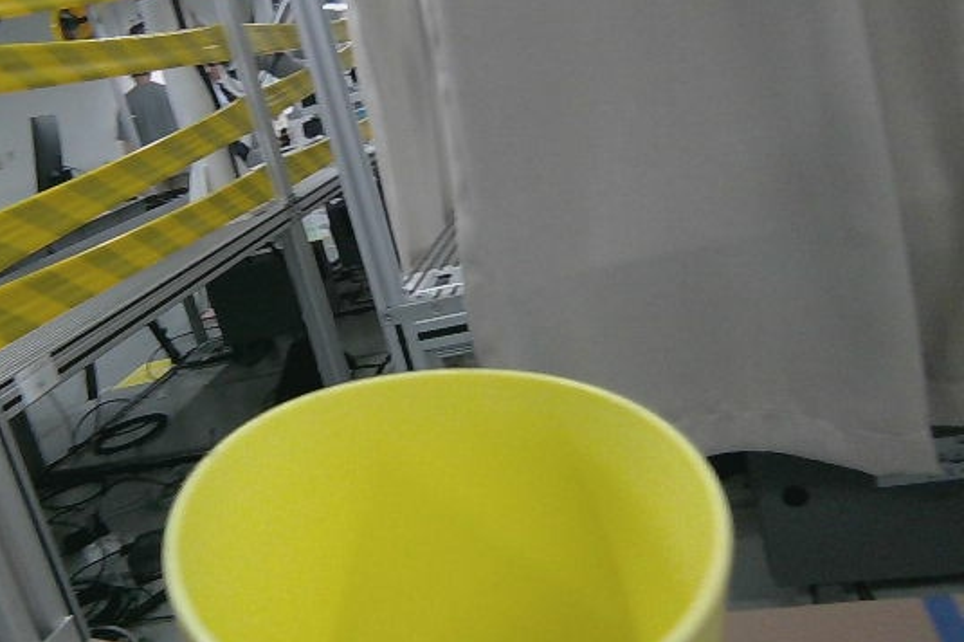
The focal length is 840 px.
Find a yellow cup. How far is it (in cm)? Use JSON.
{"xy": [465, 520], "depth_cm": 13.8}
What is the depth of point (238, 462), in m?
0.12
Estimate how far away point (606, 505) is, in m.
0.12
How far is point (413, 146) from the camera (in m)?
1.18
